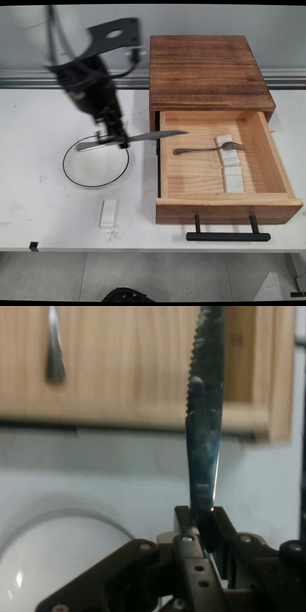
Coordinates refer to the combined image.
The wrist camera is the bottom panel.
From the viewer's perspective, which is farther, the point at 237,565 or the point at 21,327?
the point at 21,327

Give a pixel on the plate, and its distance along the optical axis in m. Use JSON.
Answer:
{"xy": [52, 560], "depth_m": 0.405}

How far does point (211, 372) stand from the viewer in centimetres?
16.4

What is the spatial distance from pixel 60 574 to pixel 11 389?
20.4cm

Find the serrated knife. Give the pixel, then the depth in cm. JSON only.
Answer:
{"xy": [204, 420], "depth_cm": 16.6}

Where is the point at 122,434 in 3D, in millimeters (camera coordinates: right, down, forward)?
(-32, -26, 409)

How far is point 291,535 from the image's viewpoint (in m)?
0.409

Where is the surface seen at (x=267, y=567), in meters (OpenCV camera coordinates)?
(0.033, 0.032, 0.114)

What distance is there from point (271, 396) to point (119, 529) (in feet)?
0.674

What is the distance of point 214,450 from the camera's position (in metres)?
0.169

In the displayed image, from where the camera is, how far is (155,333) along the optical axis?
16.08 inches

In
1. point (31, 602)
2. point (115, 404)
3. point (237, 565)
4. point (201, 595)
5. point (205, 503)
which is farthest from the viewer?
point (31, 602)

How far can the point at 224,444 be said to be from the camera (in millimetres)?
409

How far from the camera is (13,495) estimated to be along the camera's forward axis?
1.336 ft

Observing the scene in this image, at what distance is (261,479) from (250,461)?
0.023 m

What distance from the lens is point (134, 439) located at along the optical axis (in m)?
0.409

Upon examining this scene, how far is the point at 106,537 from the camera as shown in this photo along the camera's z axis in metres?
0.406

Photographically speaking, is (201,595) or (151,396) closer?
(201,595)

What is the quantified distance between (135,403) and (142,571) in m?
0.180
